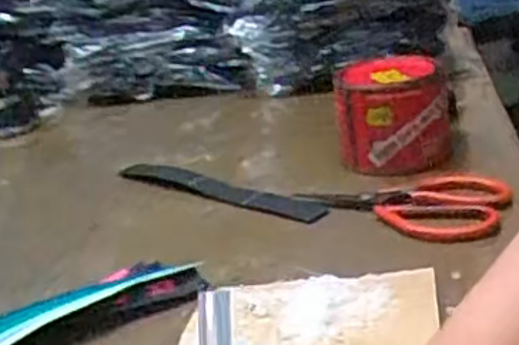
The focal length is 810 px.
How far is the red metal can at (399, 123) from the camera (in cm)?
77.1
